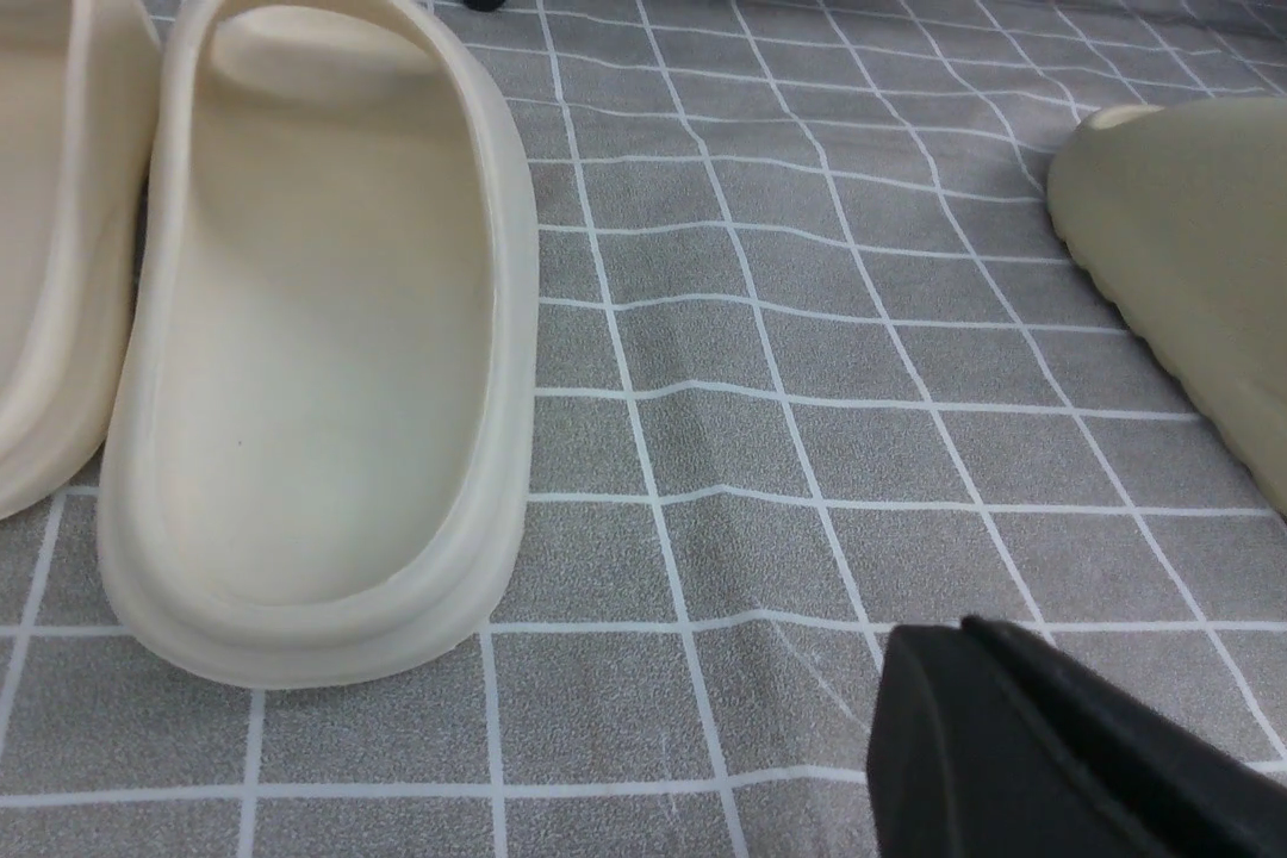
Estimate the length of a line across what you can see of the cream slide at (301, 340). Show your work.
True size ≈ 9.1 cm
Opposite edges: (135, 321), (534, 368)
Size in pixels = sqrt((534 - 135)^2 + (368 - 321)^2) = 402 px
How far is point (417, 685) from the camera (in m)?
0.230
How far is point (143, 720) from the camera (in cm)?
21.4
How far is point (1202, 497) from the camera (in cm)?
31.4
